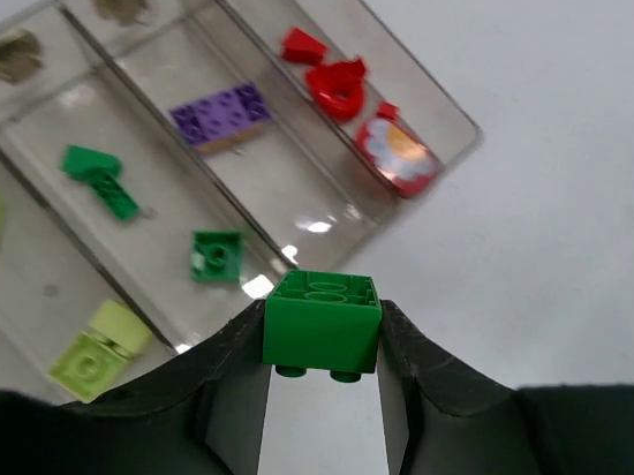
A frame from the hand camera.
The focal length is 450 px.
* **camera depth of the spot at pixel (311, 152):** 34 cm.
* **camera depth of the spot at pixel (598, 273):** 36 cm.
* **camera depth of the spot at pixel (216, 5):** 30 cm.
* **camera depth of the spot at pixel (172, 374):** 9 cm.
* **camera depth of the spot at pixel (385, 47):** 37 cm.
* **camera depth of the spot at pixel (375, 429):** 30 cm.
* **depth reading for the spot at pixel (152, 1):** 33 cm.
